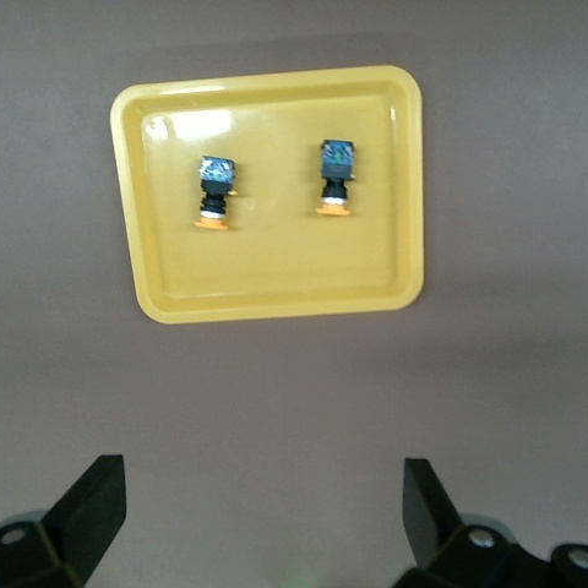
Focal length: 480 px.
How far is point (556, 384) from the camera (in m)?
0.60
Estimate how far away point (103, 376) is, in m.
0.61
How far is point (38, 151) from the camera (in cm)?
54.6
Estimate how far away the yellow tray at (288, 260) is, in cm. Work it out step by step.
Real size ≈ 33.3 cm
Edge pixels: (124, 206), (421, 185)
Size in pixels = sqrt((421 - 124)^2 + (206 - 185)^2) = 298 px
Distance from the camera = focal length * real size / size in pixels = 480 * 33.3 / 298 = 53.6 cm
